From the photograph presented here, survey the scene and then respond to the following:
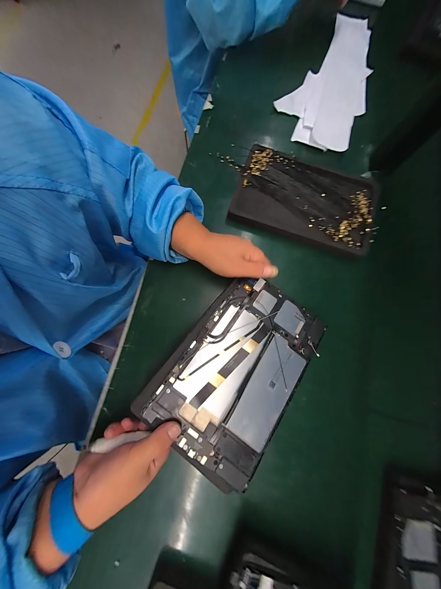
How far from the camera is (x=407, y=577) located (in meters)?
0.241

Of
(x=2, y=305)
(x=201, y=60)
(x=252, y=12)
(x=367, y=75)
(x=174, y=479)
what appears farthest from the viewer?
(x=201, y=60)

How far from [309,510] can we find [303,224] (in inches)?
16.49

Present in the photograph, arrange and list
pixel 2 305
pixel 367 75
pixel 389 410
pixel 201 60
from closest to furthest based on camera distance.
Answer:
pixel 2 305, pixel 389 410, pixel 367 75, pixel 201 60

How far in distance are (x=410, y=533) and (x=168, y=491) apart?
0.310m

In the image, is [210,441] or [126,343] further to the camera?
[126,343]

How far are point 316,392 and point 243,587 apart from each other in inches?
8.71

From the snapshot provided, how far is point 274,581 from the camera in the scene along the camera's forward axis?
8.43 inches

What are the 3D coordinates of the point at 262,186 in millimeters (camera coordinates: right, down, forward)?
(77, -194, 357)

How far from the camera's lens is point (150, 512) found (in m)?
0.259

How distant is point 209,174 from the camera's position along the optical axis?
0.373 meters

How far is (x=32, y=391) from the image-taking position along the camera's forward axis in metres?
0.194

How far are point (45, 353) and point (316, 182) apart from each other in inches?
18.18

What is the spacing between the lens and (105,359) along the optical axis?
29.3 cm

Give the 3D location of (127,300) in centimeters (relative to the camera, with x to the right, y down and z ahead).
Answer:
(-15.2, 0.9, 32.4)

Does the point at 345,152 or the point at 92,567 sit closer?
the point at 92,567

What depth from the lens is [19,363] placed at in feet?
0.577

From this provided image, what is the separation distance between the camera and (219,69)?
50.8 centimetres

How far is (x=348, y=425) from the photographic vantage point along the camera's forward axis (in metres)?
0.300

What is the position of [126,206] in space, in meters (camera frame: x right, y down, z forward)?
(-0.120, -0.112, 0.251)

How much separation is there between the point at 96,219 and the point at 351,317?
1.324 feet

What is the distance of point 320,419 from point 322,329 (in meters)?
0.134

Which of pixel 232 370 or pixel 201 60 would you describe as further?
pixel 201 60
